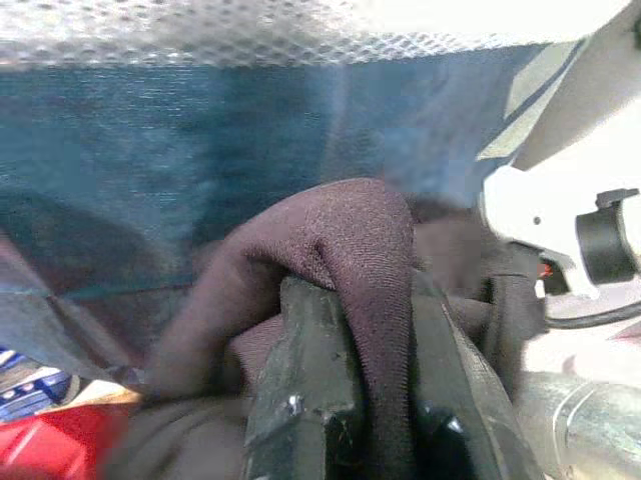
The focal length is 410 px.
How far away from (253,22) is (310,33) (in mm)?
29

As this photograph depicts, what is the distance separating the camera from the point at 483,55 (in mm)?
254

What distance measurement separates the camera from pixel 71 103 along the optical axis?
7.30 inches

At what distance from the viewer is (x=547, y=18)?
24.6 cm

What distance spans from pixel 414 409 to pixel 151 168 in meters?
0.216

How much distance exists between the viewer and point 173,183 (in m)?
0.246

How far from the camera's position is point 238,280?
102mm

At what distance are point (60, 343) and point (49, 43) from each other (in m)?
0.301

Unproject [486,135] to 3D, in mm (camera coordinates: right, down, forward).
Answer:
(134, -87, 333)

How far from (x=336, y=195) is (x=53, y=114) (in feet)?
0.573

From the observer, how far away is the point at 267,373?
6.5 centimetres

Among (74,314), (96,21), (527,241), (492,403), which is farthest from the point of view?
(74,314)

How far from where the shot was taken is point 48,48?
16.2 centimetres

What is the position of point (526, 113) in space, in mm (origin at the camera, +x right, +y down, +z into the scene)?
(173, -109, 345)

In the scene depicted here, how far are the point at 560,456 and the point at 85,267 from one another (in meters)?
0.420

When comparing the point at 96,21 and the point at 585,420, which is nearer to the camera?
the point at 96,21

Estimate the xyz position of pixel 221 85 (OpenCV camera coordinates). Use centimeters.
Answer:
(-5.1, -7.8, 20.2)

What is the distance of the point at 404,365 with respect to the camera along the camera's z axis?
0.063m

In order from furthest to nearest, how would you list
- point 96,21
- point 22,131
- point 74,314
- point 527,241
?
point 74,314
point 527,241
point 22,131
point 96,21

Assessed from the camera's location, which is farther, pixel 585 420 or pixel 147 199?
pixel 585 420

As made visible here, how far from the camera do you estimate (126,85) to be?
18.6 centimetres

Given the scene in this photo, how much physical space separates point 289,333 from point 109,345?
0.379 meters
